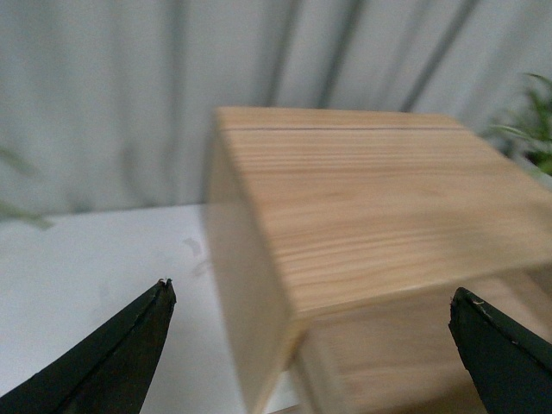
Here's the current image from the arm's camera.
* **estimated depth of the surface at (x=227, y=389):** 361 mm
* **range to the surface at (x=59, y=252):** 445 mm
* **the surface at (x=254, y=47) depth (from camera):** 386 mm
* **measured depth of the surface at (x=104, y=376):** 68 mm
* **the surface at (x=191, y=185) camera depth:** 518 mm
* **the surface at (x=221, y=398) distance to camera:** 353 mm
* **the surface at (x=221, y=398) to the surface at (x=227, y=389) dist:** 11 mm
